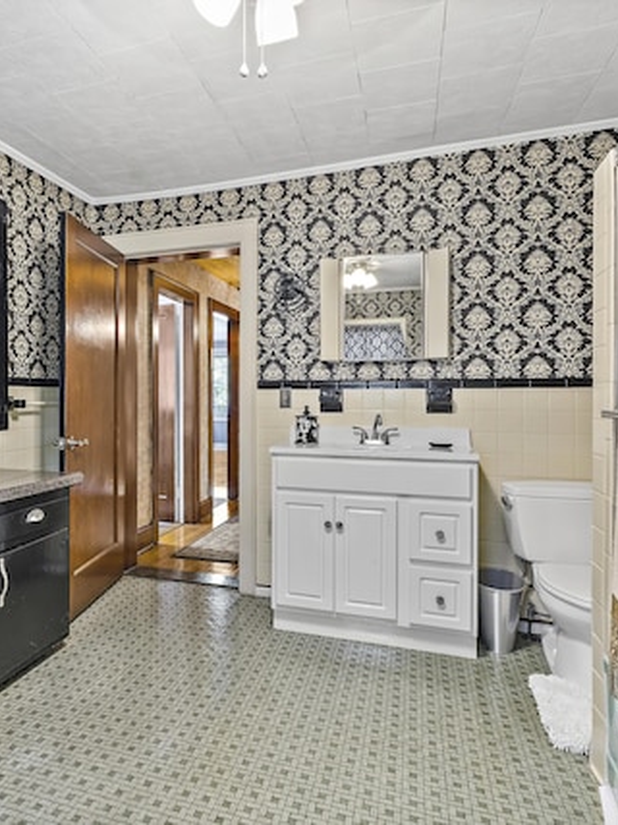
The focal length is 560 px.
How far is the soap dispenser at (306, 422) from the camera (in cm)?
312.5
